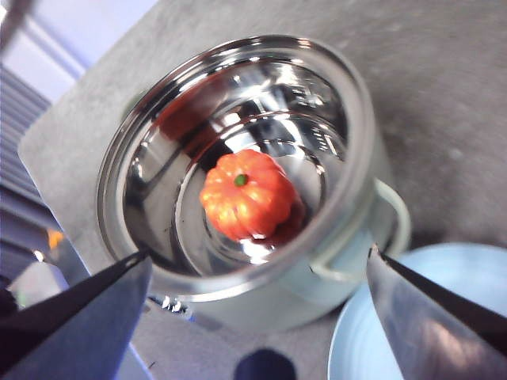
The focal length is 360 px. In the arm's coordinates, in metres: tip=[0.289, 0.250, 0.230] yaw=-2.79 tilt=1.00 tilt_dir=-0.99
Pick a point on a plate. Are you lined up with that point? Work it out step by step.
Plate: pixel (365, 342)
Spot straight below the gripper: (340, 350)
Offset right in the image: about 0.019 m
Offset up in the image: about 0.008 m
Image right, in the arm's axes = (cos(yaw), sin(yaw)) = (cos(-2.79), sin(-2.79)) = (-0.939, -0.344)
Image up, in the arm's axes = (-sin(yaw), cos(yaw)) = (0.344, -0.939)
Move = offset right * image right + offset up * image up = 0.019 * (-0.939, -0.344) + 0.008 * (0.344, -0.939) = (-0.015, -0.014) m
Target = tip + move = (0.289, 0.250) + (-0.015, -0.014) = (0.274, 0.236) m
Length of the move = sqrt((-0.015)^2 + (-0.014)^2) = 0.021 m
Lined up (within 0.02 m)? 0.021 >= 0.02, so no
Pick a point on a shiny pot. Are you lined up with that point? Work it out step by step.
Shiny pot: pixel (182, 121)
Spot straight below the gripper: (340, 350)
Offset right in the image: about -0.121 m
Offset up in the image: about 0.207 m
Image right, in the arm's axes = (cos(yaw), sin(yaw)) = (cos(-2.79), sin(-2.79)) = (-0.939, -0.344)
Image up, in the arm's axes = (-sin(yaw), cos(yaw)) = (0.344, -0.939)
Move = offset right * image right + offset up * image up = -0.121 * (-0.939, -0.344) + 0.207 * (0.344, -0.939) = (0.185, -0.153) m
Target = tip + move = (0.289, 0.250) + (0.185, -0.153) = (0.474, 0.097) m
Length of the move = sqrt(0.185^2 + (-0.153)^2) = 0.240 m
Lined up (within 0.02 m)? 0.240 >= 0.02, so no
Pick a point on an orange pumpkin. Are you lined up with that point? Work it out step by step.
Orange pumpkin: pixel (245, 194)
Spot straight below the gripper: (340, 350)
Offset right in the image: about -0.050 m
Offset up in the image: about 0.105 m
Image right, in the arm's axes = (cos(yaw), sin(yaw)) = (cos(-2.79), sin(-2.79)) = (-0.939, -0.344)
Image up, in the arm's axes = (-sin(yaw), cos(yaw)) = (0.344, -0.939)
Move = offset right * image right + offset up * image up = -0.050 * (-0.939, -0.344) + 0.105 * (0.344, -0.939) = (0.083, -0.081) m
Target = tip + move = (0.289, 0.250) + (0.083, -0.081) = (0.372, 0.169) m
Length of the move = sqrt(0.083^2 + (-0.081)^2) = 0.116 m
Lined up (within 0.02 m)? 0.116 >= 0.02, so no
